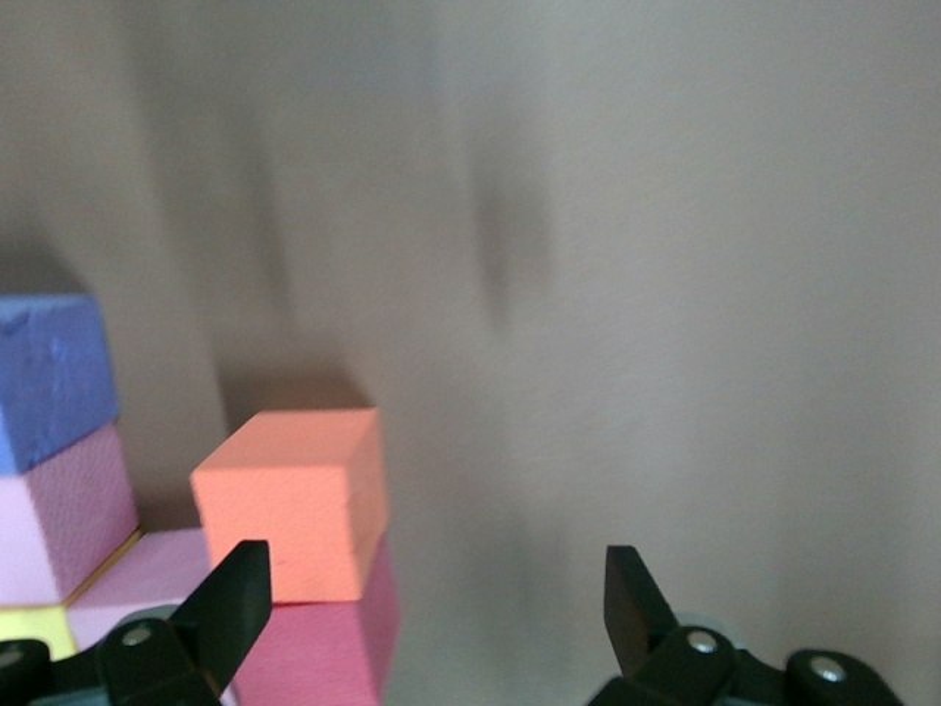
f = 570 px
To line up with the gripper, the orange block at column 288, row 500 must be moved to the right in this image.
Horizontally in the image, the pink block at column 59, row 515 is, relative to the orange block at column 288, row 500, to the left.
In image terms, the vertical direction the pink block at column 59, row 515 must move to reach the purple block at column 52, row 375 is up.
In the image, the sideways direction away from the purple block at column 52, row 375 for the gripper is right.
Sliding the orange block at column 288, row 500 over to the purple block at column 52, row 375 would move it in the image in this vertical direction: up.
